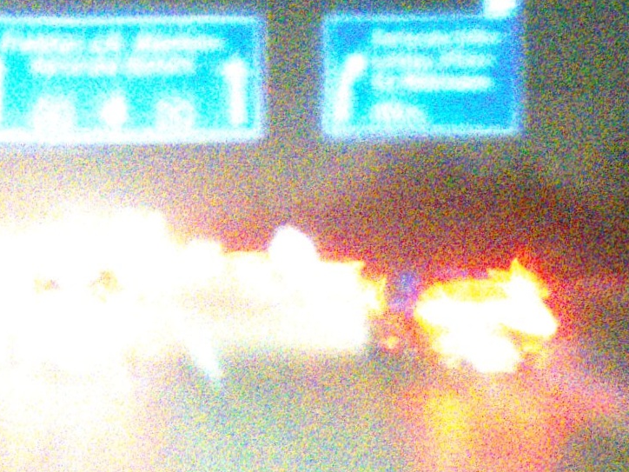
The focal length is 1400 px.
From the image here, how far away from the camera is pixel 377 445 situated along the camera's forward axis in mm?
12182

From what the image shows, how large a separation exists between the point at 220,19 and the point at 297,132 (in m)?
4.16

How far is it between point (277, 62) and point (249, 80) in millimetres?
1016

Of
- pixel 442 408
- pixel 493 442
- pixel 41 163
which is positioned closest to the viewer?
pixel 493 442

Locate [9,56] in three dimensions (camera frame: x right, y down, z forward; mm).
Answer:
(-9490, -5362, 43086)

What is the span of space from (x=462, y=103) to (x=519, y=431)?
3203 centimetres

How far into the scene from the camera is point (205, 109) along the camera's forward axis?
43756 mm

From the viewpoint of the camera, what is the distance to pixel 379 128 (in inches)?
1749

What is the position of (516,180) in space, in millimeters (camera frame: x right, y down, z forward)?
(6263, -1655, 44936)

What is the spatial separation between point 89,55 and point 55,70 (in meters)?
1.14

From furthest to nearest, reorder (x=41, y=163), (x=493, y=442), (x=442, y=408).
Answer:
(x=41, y=163), (x=442, y=408), (x=493, y=442)

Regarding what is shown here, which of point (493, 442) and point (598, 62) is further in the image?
point (598, 62)

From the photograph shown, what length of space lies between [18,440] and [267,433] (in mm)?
2280

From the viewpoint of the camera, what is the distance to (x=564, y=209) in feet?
147

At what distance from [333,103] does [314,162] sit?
5.89 ft

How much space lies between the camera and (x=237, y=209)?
145 feet

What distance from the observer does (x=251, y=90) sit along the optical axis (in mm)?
43933

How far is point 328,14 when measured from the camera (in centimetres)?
4434

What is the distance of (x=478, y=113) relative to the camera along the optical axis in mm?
44831

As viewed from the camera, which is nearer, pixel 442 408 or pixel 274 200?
pixel 442 408

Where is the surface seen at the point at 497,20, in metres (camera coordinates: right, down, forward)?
(5.67, -6.44, 45.03)

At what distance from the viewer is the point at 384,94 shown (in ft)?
146

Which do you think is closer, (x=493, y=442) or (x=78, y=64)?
(x=493, y=442)
